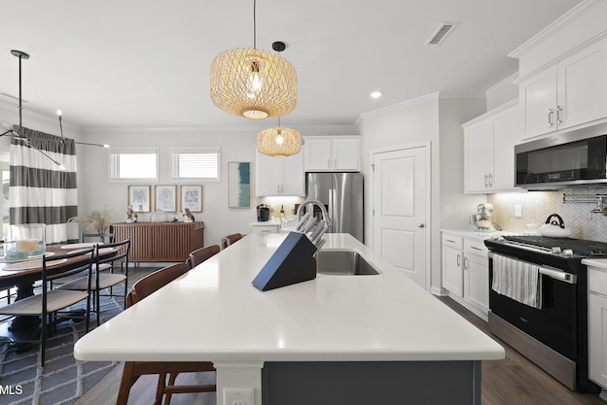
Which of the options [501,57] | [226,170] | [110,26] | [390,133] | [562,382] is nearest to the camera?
[562,382]

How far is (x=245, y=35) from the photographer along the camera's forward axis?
235cm

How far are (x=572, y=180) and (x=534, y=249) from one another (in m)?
0.57

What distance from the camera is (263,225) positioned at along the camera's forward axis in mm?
4798

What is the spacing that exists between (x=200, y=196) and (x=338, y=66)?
3.55 m

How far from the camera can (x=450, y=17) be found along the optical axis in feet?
7.14

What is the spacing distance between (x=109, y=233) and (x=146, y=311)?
5032mm

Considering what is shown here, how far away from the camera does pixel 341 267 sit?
81.6 inches

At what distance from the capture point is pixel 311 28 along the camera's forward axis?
2.28 meters

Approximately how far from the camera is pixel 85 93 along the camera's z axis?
3.64 meters

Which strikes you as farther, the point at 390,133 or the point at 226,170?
the point at 226,170

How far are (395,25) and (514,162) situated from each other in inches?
66.7

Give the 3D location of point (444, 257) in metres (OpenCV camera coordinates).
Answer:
(1.73, 0.68, 3.53)

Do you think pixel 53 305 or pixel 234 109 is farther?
pixel 53 305

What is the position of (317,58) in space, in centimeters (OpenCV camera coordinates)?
(14, -140, 277)

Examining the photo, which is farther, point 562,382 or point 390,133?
point 390,133

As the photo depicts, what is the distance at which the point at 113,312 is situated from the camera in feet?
10.3

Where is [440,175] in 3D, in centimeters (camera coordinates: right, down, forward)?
(174, -35, 365)

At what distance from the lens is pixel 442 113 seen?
3659mm

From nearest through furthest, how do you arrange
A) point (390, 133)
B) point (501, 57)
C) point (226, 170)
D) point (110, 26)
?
point (110, 26) → point (501, 57) → point (390, 133) → point (226, 170)

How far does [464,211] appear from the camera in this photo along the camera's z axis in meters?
3.66

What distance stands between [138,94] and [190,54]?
1.47 meters

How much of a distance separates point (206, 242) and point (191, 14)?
4.04 m
